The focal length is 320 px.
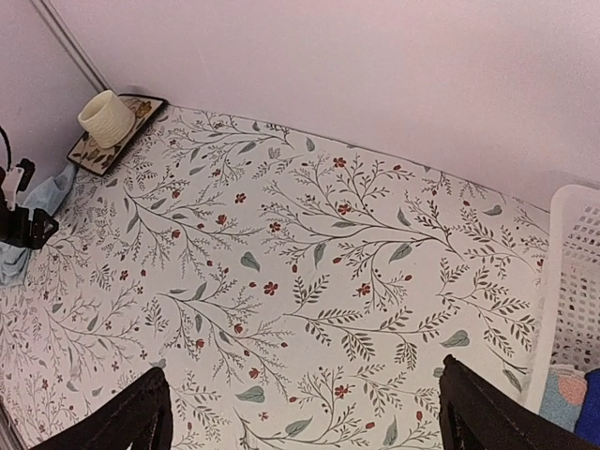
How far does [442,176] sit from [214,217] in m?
0.313

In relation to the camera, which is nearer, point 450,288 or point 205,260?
point 450,288

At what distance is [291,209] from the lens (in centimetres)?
41.3

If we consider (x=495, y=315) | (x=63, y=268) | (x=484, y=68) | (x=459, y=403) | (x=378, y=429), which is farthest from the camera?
(x=63, y=268)

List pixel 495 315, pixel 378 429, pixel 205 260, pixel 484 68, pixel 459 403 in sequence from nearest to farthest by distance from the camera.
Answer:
pixel 459 403 → pixel 484 68 → pixel 378 429 → pixel 495 315 → pixel 205 260

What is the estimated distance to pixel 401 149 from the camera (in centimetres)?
40.2

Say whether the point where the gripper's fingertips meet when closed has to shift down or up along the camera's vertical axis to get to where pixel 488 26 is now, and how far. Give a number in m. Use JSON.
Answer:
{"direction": "up", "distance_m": 0.217}

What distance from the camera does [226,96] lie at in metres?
0.494

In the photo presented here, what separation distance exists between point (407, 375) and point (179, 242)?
0.337m

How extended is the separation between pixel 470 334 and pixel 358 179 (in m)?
0.236

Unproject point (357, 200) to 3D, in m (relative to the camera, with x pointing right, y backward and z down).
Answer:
(0.071, -0.399, -0.028)

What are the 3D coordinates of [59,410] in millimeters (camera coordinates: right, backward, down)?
(-371, -333, 287)

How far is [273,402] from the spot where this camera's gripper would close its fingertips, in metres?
0.252

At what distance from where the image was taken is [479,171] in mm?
353

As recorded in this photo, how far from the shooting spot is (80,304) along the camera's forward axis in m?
0.416

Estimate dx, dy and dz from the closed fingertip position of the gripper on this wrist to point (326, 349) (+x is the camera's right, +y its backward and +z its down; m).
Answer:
(0.025, -0.226, 0.081)

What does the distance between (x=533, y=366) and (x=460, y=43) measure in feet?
0.900

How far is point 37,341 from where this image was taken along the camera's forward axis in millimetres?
400

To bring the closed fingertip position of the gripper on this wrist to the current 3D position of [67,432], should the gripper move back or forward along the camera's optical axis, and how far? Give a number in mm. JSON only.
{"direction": "back", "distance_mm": 43}

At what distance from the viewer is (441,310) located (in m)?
0.311

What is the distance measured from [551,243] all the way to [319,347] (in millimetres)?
251

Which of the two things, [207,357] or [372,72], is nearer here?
[372,72]

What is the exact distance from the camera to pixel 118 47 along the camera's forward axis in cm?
50.0

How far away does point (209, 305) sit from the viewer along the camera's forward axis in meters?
0.373

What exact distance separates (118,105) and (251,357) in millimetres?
540

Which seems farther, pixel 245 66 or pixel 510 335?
pixel 245 66

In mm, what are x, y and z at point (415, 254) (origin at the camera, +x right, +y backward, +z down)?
(130, -348, 36)
